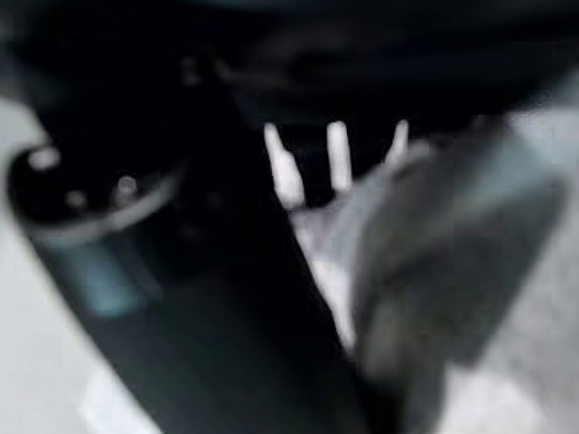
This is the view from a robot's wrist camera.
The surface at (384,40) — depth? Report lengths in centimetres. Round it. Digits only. 6
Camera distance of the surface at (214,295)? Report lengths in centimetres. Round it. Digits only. 6
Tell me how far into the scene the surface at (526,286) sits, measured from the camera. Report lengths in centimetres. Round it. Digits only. 9
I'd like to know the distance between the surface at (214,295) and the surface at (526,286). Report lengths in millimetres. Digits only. 64
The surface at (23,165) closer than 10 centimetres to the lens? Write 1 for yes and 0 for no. 1
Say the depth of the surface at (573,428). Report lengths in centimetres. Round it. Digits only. 7
